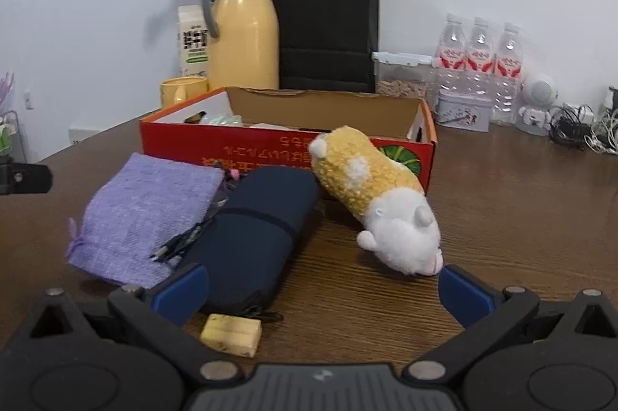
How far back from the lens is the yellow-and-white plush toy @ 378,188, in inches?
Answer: About 10.5 inches
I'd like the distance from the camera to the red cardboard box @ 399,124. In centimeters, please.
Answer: About 53.3 centimeters
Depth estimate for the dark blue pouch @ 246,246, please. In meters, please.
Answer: About 0.225 meters
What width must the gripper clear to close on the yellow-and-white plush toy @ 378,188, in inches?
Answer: About 2.3 inches
